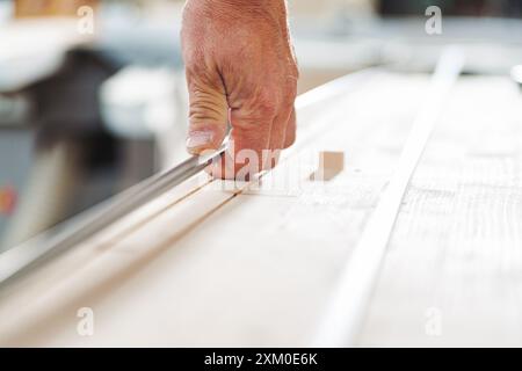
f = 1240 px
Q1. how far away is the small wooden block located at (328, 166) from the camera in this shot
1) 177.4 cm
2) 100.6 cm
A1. 2) 100.6 cm

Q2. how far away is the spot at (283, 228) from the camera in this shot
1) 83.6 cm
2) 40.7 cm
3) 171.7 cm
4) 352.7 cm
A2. 1) 83.6 cm

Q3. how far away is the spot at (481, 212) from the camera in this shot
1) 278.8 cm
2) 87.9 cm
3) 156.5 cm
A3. 2) 87.9 cm

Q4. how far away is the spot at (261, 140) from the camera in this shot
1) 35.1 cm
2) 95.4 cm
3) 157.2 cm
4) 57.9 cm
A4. 2) 95.4 cm

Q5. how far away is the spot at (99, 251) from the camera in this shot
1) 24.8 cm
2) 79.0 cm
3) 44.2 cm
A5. 2) 79.0 cm

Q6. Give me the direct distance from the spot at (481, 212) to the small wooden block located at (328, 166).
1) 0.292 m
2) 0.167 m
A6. 2) 0.167 m

